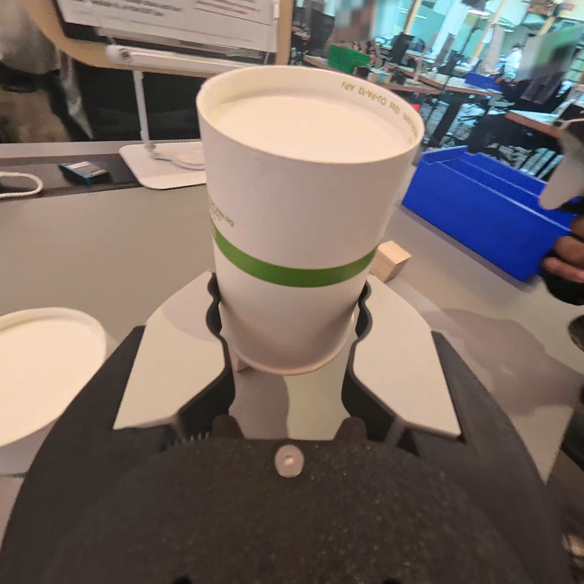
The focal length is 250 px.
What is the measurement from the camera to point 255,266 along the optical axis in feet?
0.261

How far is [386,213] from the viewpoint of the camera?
7.3cm

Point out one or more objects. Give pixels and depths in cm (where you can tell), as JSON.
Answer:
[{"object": "wooden cube", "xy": [241, 365]}, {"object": "blue bin", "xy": [480, 214], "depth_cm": 43.1}, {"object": "upside-down white paper cup", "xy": [300, 205], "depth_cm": 6.1}, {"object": "grey table", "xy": [95, 252], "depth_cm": 29.0}, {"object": "white stand", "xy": [164, 164], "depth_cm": 44.6}]

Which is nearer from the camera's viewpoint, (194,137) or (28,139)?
(194,137)

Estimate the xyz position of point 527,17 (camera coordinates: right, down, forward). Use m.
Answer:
(3.936, -4.581, 4.094)

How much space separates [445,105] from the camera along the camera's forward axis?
4099 mm

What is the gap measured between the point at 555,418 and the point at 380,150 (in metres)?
0.375

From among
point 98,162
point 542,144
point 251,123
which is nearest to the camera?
point 251,123

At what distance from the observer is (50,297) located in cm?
24.3

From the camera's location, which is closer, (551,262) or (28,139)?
(551,262)

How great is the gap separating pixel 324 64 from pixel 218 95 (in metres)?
2.751

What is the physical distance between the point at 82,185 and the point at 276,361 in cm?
43.8

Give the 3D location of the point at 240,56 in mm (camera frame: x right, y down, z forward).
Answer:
(-79, -361, 376)

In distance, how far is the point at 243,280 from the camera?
88 millimetres

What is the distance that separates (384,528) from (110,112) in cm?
133.8

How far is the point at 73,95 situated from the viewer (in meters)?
0.877

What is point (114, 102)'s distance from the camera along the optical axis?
911 mm

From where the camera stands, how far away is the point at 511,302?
386 mm
